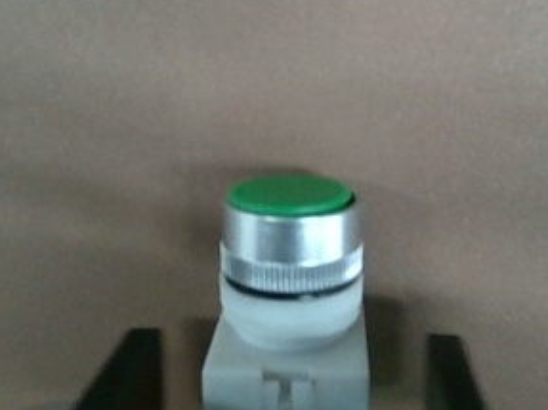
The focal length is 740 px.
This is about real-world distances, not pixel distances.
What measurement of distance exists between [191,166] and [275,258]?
35 mm

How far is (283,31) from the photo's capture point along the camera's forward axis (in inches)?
5.89

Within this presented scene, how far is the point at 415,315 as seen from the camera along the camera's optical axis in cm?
16.5

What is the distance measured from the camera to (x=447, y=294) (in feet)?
0.54

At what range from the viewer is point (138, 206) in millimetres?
163

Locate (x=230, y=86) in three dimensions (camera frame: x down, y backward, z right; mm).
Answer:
(-25, -154, -9)

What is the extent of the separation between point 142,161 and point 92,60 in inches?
0.92

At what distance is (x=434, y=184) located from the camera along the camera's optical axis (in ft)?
0.51

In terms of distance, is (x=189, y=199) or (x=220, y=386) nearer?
(x=220, y=386)

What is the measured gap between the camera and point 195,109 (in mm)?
156

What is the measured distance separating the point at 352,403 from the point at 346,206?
3.5 centimetres

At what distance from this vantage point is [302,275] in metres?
0.14

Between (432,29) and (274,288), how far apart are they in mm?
61

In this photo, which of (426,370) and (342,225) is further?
(426,370)

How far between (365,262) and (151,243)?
1.84 inches

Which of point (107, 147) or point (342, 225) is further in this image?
point (107, 147)

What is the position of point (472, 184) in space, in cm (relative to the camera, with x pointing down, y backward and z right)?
(-0.4, -15.6, 4.2)

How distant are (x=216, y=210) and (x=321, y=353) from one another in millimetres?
41

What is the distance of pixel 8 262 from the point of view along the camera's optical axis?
170mm

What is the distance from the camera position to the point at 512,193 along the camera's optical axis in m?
0.16

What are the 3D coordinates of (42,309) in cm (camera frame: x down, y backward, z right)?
(2.3, -17.2, -5.1)
